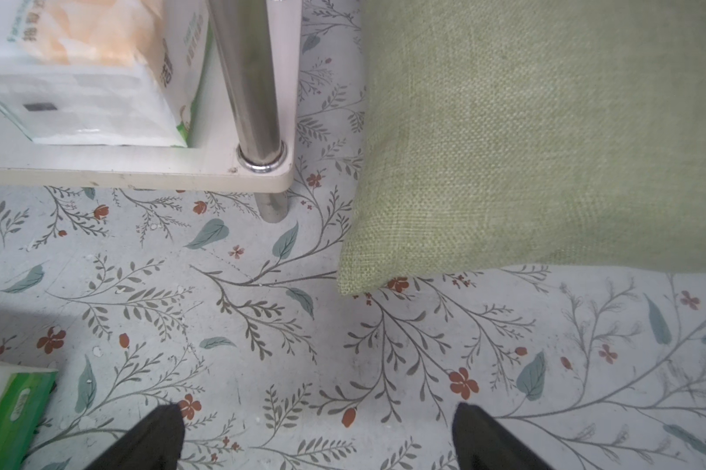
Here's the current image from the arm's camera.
> How far apart are the jaw tips and the pale green fabric pillow seen at [552, 126] (cm)? No need to be exact.
15 cm.
> In gripper coordinates, how is the white tissue pack seen at [89, 70] offset from the fingertips (cm)? No need to be exact.
Left by 10 cm, then up by 10 cm, then forward by 9 cm.
